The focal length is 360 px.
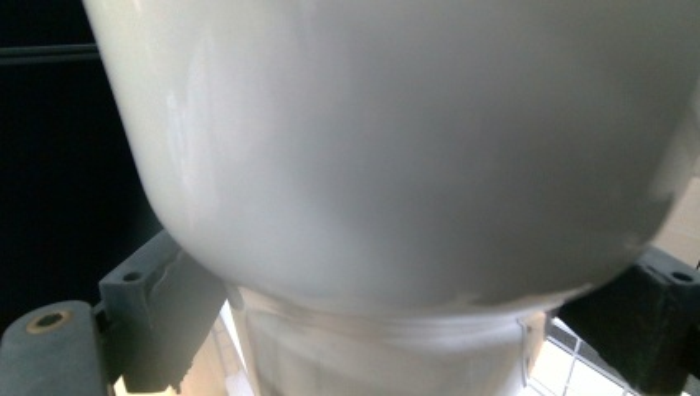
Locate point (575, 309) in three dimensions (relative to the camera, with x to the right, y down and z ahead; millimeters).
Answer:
(50, 25, 80)

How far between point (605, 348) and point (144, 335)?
0.09 metres

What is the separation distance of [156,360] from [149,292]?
0.01 meters

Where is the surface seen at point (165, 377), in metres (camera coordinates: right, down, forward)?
(-0.036, 0.035, 0.069)

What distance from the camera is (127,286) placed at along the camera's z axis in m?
0.06

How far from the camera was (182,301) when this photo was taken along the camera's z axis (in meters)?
0.07

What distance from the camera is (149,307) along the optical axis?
64mm

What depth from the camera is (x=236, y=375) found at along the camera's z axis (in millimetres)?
460

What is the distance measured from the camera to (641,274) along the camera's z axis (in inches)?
2.59

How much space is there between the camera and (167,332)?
0.07 meters

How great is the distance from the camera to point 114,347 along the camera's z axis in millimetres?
65

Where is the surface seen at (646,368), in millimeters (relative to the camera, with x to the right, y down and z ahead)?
(55, 32, 66)

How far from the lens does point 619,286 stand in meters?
0.07

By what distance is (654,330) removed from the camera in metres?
0.06
